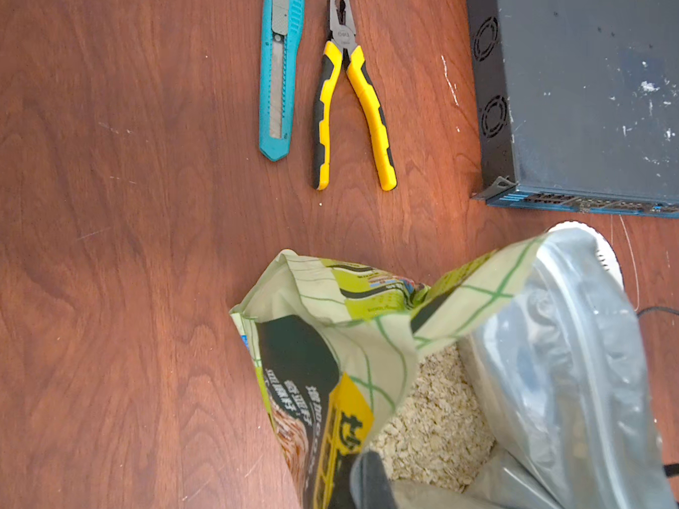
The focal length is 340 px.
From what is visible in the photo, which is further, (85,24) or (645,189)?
(645,189)

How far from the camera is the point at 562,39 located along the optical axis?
35.9 centimetres

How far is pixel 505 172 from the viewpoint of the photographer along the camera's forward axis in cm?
32.2

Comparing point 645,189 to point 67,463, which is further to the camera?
point 645,189

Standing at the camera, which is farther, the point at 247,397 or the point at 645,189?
the point at 645,189

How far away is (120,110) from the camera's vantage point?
0.888ft

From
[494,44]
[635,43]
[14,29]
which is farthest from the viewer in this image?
[635,43]

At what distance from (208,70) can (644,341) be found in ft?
1.809

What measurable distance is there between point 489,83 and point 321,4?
181 millimetres

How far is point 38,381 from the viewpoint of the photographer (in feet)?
0.750

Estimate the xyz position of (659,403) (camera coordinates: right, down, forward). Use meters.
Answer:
(0.394, 0.172, 0.380)

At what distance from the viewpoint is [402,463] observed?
0.214m

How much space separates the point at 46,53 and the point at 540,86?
1.379 ft

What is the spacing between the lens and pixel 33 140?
0.827 ft

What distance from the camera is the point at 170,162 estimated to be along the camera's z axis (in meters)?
0.274

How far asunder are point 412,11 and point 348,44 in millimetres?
104

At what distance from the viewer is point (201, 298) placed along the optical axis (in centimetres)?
26.2

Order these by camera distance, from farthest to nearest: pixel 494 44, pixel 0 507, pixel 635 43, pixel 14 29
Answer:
pixel 635 43, pixel 494 44, pixel 14 29, pixel 0 507

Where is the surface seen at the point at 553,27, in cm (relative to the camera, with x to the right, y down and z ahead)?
(23.0, -22.7, 35.8)

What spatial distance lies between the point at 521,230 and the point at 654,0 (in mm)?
349

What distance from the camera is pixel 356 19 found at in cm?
34.2

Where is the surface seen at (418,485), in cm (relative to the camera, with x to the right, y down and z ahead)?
(5.1, 14.0, 20.9)

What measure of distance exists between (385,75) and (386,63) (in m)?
0.013
